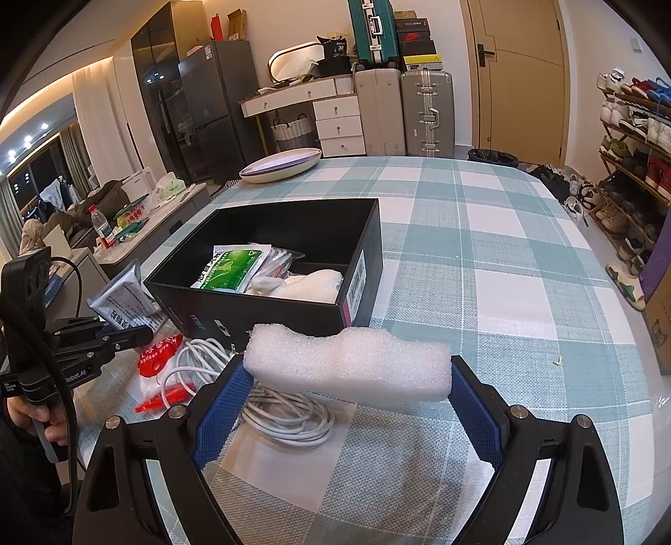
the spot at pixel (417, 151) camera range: 157cm
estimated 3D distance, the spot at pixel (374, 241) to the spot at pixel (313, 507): 19cm
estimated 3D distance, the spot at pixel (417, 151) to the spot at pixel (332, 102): 71cm
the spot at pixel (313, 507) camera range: 11cm
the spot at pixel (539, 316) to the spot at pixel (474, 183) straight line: 29cm
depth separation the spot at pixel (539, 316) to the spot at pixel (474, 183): 20cm
